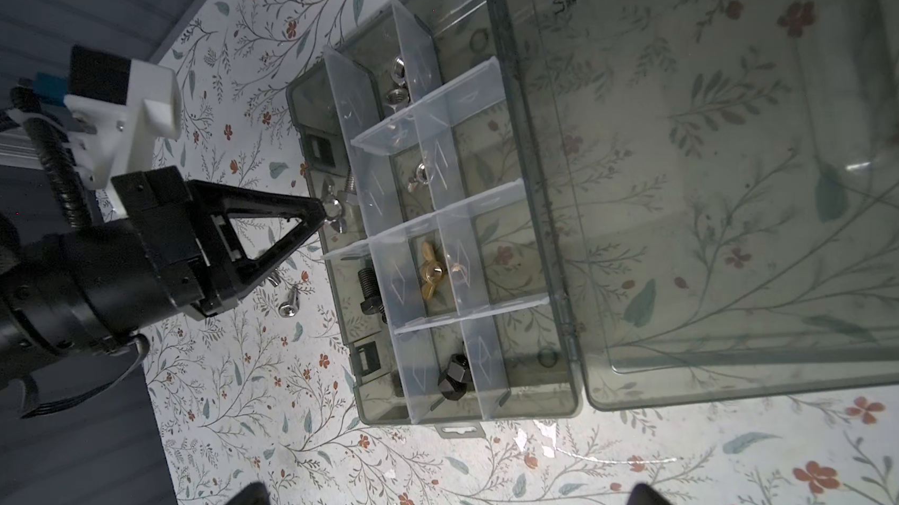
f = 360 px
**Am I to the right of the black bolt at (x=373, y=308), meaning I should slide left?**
yep

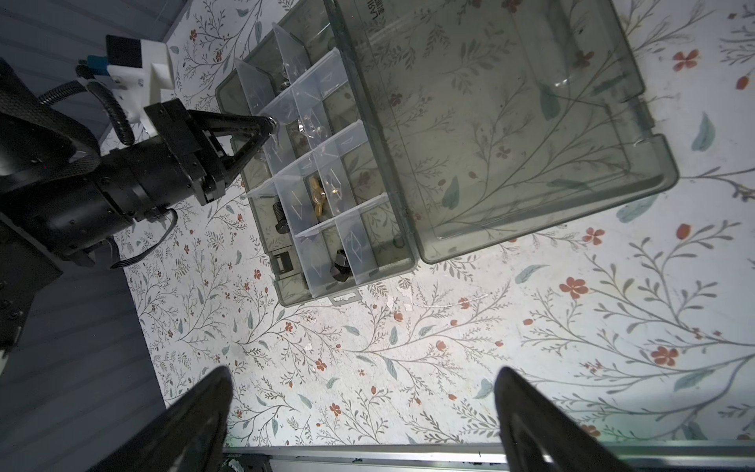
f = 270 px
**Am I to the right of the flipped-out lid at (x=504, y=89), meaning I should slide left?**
nope

